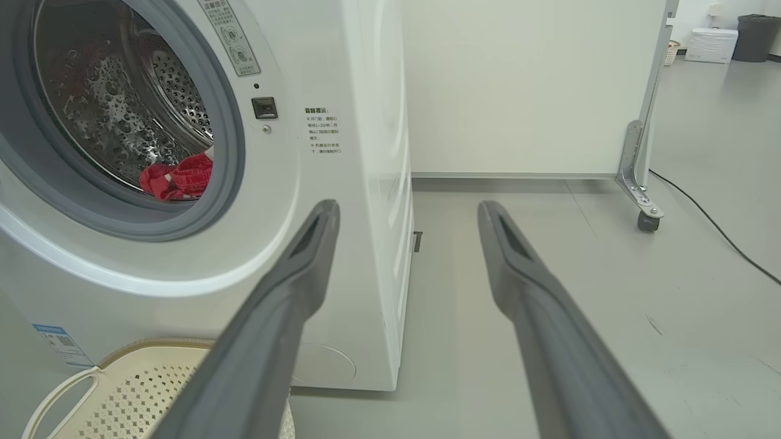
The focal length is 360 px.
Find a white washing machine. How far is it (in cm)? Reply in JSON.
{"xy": [366, 99], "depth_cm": 35.2}
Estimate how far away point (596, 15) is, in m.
0.78
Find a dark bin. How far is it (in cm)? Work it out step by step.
Position in the image: (756, 37)
Edges: (755, 61), (762, 15)
Size in the image = √((762 − 755)² + (61 − 15)²) = 47 px
True size ≈ 30.4 cm
Distance from the camera = focal length × true size ÷ size in the image = 360 × 30.4 ÷ 47 = 232.9 cm
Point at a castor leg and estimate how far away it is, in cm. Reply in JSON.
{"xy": [645, 208], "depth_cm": 88.5}
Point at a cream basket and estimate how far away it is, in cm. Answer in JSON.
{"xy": [135, 380], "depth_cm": 50.0}
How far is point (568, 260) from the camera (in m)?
0.82
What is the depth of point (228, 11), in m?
0.30
